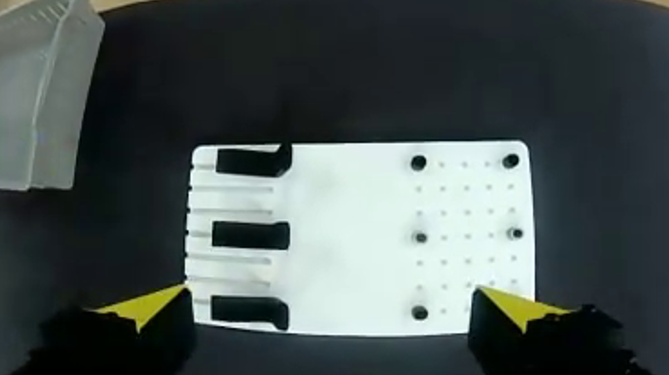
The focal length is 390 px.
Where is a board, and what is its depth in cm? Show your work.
Position in the image: (367, 192)
Edges: (360, 144), (360, 336)
Apparent span = 336 − 144 = 192 px
Real span ≈ 15.7 cm
Distance from the camera = focal length × real span ÷ apparent span = 390 × 15.7 ÷ 192 = 31.9 cm
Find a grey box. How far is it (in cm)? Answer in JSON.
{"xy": [24, 91], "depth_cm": 39.0}
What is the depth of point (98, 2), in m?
1.385
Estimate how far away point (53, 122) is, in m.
0.306
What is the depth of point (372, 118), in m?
0.331
